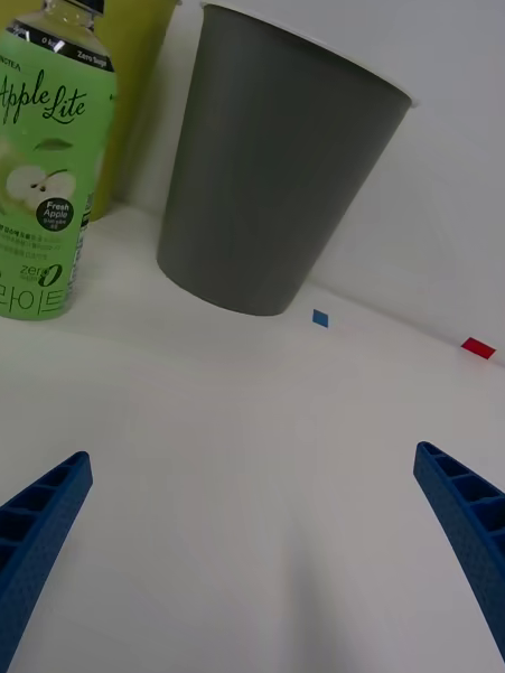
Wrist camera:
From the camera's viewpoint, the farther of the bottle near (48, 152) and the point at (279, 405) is the point at (279, 405).
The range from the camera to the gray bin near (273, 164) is 0.351 m.
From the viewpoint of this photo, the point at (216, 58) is 0.335 m away.
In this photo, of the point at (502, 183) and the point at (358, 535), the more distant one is the point at (502, 183).
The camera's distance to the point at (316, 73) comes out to 0.311 m.
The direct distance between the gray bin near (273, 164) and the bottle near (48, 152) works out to 0.175 m.
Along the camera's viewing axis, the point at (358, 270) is 0.585 m out.
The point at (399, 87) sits 0.332 m from the camera.
